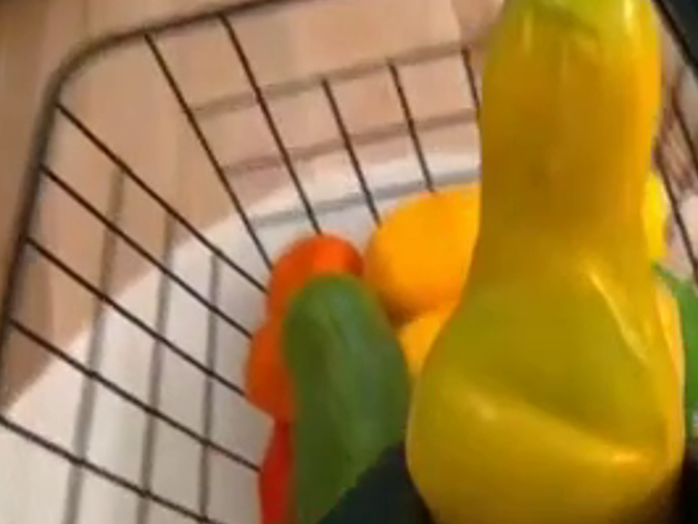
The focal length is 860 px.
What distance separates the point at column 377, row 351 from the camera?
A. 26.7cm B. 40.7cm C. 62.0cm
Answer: A
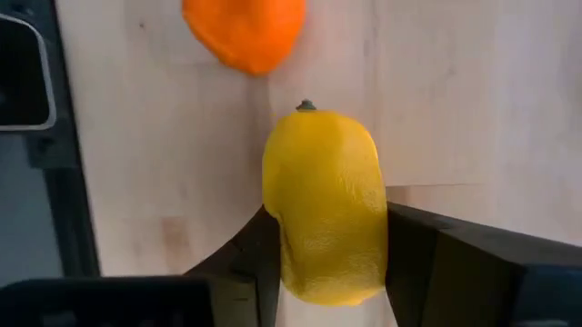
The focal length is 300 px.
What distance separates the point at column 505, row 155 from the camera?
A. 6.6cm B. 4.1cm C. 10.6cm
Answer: C
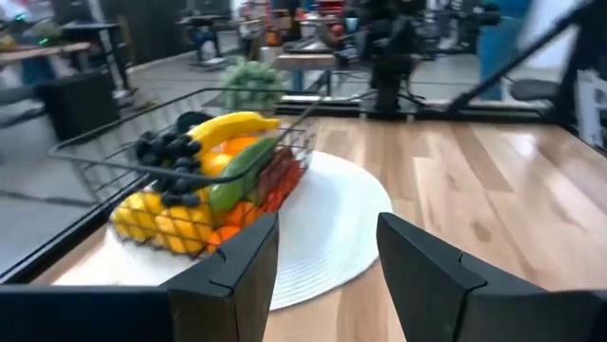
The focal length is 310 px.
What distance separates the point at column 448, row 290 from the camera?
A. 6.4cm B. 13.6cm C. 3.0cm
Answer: A
